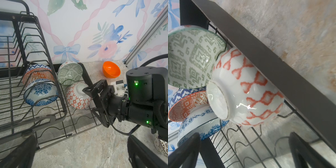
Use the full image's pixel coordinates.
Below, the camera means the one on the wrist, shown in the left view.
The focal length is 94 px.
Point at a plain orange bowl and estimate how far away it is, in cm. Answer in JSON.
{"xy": [111, 69], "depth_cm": 57.7}
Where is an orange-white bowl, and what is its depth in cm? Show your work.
Position in the image: (77, 97)
Edge pixels: (75, 82), (81, 108)
Span in pixels = √((81 − 75)² + (108 − 82)²) = 27 px
True span ≈ 10.4 cm
Distance from the camera = focal length × true span / span in pixels = 94 × 10.4 / 27 = 36.2 cm
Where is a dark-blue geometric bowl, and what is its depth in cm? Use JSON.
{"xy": [39, 66], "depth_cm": 32.3}
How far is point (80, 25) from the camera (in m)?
0.420
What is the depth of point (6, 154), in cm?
27.6
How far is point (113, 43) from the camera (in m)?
0.580
